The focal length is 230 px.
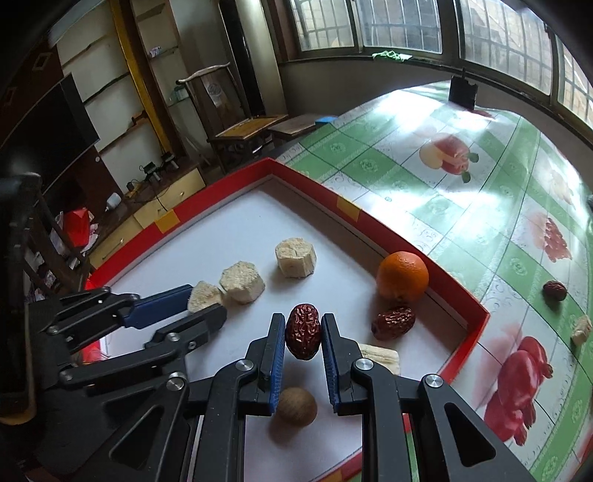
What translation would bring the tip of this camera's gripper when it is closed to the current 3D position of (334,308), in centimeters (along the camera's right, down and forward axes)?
(2.2, -0.6, 2.0)

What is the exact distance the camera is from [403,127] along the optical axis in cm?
25.7

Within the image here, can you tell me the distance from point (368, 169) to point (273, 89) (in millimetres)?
1723

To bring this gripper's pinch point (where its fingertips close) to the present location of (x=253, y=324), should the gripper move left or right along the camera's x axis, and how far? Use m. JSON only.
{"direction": "left", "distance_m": 0.032}

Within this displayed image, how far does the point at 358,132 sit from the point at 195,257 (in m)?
0.260

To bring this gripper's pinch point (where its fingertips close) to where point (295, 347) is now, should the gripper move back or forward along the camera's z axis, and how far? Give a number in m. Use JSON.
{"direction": "back", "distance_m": 0.021}

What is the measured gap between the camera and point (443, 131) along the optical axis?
0.238 m

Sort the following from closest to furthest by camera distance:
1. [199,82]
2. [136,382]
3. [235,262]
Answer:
1. [136,382]
2. [235,262]
3. [199,82]

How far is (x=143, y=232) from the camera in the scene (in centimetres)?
20.2

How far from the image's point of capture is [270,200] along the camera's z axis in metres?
0.234

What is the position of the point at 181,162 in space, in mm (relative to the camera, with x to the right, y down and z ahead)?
(-910, -781, 1486)

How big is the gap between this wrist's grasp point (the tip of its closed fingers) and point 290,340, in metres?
0.020

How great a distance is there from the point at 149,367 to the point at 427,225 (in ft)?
0.758

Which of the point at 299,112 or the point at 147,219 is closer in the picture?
the point at 147,219

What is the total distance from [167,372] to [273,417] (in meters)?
0.068

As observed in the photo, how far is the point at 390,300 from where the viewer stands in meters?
0.136

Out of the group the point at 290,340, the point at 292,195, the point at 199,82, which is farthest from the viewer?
the point at 199,82

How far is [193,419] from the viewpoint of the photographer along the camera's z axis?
6.1 cm

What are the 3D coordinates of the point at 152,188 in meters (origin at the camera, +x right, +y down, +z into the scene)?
(-1.065, -0.547, 1.356)

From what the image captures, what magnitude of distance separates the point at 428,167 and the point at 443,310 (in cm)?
18.4

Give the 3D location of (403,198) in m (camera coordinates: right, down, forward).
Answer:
(0.109, -0.067, 0.214)

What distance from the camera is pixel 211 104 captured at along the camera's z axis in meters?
1.202

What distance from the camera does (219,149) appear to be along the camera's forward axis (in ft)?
4.469

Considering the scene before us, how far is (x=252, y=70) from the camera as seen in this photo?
1.192m

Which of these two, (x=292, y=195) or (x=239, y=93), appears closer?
(x=292, y=195)

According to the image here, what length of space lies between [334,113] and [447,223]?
5.361ft

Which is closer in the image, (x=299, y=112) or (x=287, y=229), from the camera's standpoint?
(x=287, y=229)
